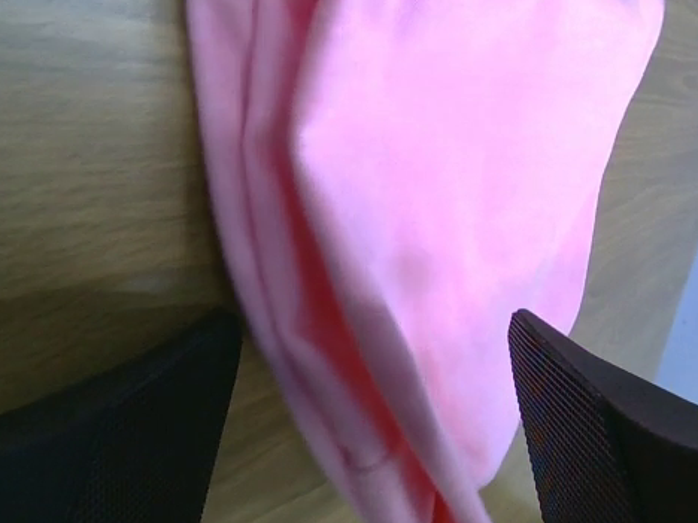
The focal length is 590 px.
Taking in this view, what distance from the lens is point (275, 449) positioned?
187mm

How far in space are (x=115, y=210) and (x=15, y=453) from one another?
0.064 m

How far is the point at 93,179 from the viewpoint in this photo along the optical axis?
11.6 centimetres

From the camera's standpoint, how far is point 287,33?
0.121 meters

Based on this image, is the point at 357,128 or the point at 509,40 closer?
the point at 357,128

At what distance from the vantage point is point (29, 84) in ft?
0.335

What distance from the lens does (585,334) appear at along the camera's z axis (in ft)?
1.345

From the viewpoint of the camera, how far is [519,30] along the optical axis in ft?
0.566

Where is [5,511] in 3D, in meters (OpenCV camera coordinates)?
(-0.036, 0.027, 0.065)

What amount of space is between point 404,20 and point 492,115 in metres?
0.056

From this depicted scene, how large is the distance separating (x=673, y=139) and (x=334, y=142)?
387 mm

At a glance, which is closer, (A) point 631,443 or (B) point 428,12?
(A) point 631,443

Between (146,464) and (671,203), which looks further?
(671,203)

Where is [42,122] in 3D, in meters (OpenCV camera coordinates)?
(-0.054, -0.025, 0.106)

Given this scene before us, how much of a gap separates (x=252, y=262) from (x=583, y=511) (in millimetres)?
86

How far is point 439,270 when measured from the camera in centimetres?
18.5

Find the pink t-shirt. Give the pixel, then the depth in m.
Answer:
(449, 152), 0.171 m

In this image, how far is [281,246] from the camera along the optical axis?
0.136 m
